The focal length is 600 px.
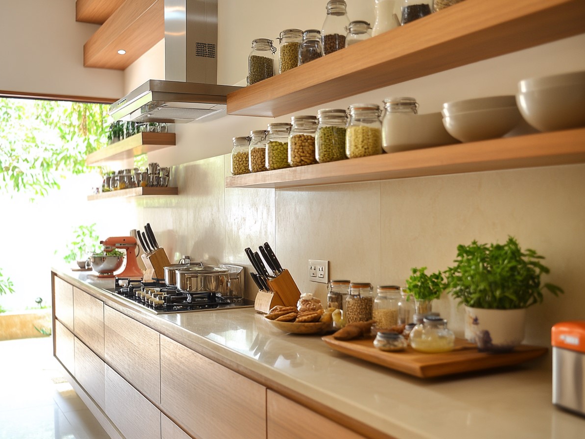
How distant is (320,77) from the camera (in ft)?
6.27

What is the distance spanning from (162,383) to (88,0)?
333 cm

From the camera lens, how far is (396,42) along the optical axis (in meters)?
1.57

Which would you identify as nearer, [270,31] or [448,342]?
[448,342]

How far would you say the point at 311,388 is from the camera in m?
1.34

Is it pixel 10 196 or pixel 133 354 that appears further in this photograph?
pixel 10 196

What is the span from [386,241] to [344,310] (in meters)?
0.27

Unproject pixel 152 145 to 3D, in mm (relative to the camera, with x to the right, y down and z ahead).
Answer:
(-992, -520, 4195)

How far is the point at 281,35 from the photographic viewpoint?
2.23 meters

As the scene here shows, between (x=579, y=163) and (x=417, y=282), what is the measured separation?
540 millimetres

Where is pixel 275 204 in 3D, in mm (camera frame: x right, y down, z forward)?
(-75, -67, 2692)

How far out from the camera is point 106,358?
3.10 metres

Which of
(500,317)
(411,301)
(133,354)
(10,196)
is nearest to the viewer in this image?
(500,317)

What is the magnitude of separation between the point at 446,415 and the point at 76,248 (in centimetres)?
636

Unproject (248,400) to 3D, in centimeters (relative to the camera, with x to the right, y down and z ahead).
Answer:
(-12, 50, 165)

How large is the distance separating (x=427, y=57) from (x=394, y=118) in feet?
0.62

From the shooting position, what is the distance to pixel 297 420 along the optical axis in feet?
4.64

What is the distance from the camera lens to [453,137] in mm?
1590

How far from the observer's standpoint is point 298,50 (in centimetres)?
215

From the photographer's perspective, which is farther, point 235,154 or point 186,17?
point 186,17

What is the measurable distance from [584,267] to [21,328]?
6.01 m

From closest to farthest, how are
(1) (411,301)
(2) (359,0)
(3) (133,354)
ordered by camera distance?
1. (1) (411,301)
2. (2) (359,0)
3. (3) (133,354)

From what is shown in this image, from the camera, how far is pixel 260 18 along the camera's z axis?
9.42ft
